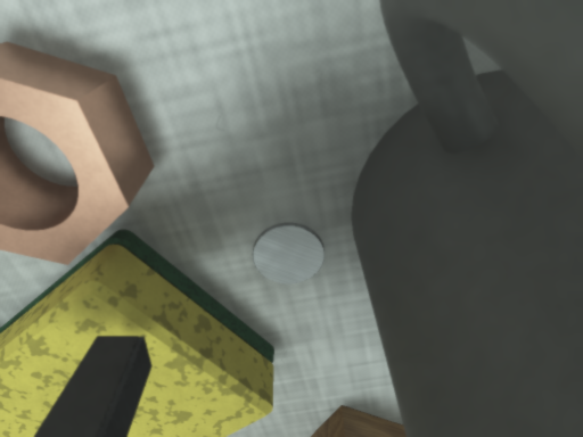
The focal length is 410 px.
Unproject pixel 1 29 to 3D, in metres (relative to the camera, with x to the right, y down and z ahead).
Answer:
(-0.060, -0.039, 0.084)

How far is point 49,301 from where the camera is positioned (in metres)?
0.104

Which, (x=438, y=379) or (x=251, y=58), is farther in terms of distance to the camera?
(x=251, y=58)

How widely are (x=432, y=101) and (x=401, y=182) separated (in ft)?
0.059

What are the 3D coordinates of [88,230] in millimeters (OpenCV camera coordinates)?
(-43, 3, 87)

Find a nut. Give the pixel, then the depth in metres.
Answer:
[87, 139], 0.076 metres

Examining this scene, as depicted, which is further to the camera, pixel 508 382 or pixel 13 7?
pixel 13 7

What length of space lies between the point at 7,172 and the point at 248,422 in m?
0.091

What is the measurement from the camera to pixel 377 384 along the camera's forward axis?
0.484 ft

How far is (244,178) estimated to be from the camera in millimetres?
103

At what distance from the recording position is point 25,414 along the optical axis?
0.113m

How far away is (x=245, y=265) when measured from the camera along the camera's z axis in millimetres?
118

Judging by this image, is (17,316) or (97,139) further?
(17,316)

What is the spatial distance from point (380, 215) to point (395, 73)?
3.3cm

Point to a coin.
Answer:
(288, 253)

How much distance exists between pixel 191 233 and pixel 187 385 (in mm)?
40

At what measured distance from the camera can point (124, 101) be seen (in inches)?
3.59

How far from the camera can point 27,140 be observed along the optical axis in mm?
97

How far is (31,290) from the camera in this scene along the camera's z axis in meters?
0.121

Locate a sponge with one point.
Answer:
(178, 326)
